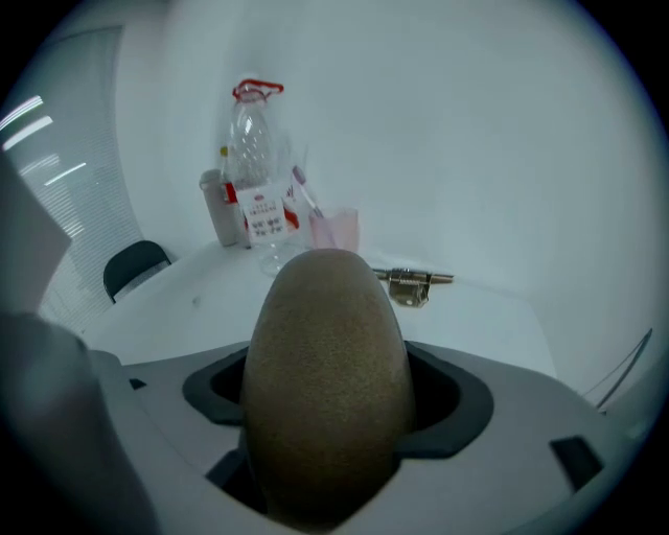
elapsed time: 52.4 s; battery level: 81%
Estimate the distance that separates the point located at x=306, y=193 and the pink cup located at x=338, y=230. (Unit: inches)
Approximately 3.6 inches.
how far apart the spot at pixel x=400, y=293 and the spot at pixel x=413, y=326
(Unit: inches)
Approximately 2.3 inches.
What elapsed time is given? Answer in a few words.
52.4 s
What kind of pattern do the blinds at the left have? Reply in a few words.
Thin horizontal lines
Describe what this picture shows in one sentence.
A wide-angle view past a rounded brown object in a gripper shows a white table with bottles, a pink cup and a metal item on it, against a white wall.
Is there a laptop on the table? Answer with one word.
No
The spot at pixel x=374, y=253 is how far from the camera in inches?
Approximately 11.7 inches.
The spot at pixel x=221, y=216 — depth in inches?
Approximately 14.7 inches.
